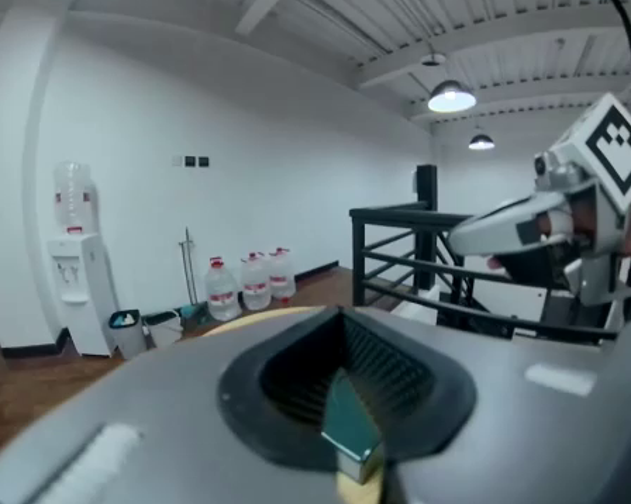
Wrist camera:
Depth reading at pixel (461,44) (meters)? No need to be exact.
About 1.2 meters.
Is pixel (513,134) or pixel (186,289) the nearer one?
Pixel (186,289).
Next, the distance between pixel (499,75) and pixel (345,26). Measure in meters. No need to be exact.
About 2.5 meters.
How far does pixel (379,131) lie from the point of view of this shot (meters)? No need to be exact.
About 2.8 meters.
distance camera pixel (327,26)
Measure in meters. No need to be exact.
About 1.4 meters.
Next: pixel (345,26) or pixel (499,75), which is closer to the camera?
Pixel (345,26).
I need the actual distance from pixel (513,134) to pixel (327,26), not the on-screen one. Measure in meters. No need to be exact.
About 4.5 meters.
